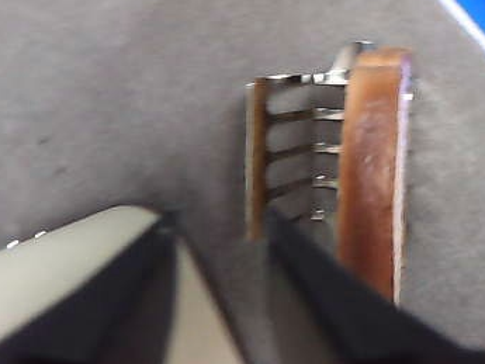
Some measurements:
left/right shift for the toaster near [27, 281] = 3.3 inches to the left
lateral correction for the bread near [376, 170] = right
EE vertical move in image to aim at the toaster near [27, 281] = down
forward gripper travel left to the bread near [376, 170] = 2.8 inches
